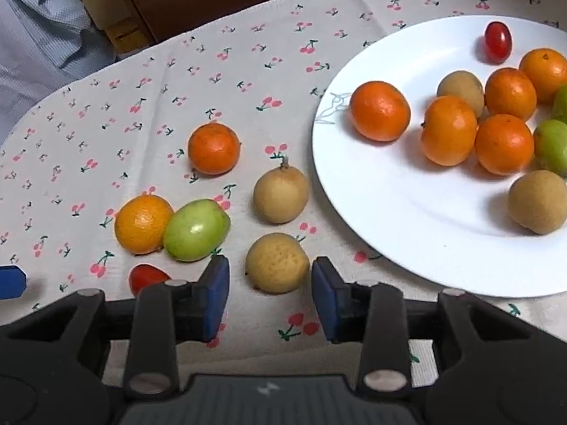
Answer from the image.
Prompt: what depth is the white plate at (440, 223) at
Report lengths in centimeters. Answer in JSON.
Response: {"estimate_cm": 16.6}

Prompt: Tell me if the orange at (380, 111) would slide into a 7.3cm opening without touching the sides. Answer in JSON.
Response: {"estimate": true}

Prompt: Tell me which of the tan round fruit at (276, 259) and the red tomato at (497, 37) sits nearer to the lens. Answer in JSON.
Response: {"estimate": "tan round fruit"}

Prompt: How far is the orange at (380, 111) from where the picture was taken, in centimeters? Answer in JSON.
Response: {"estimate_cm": 19.4}

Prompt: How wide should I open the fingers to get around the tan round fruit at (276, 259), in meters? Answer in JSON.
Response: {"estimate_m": 0.028}

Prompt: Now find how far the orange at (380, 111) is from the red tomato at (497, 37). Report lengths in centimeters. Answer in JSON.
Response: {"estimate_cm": 10.7}

